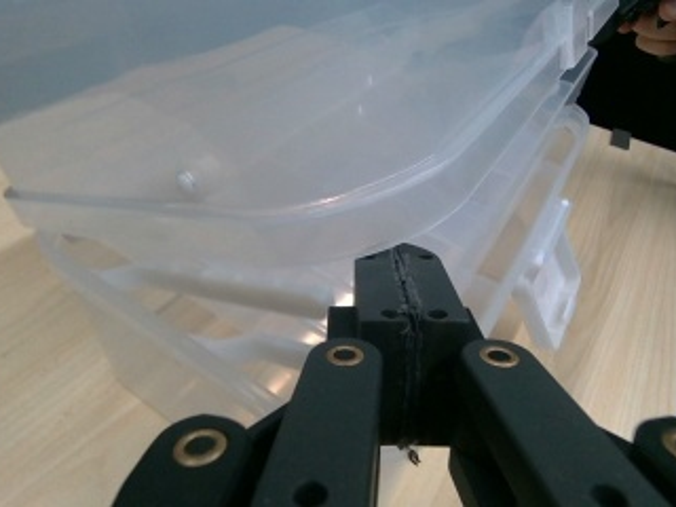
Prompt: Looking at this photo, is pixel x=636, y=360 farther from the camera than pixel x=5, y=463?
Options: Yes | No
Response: Yes

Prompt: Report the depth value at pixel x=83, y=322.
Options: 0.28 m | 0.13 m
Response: 0.28 m

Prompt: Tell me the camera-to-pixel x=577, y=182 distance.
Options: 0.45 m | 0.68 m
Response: 0.45 m

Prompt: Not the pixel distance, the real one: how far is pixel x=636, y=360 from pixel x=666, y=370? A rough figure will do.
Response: 0.02 m

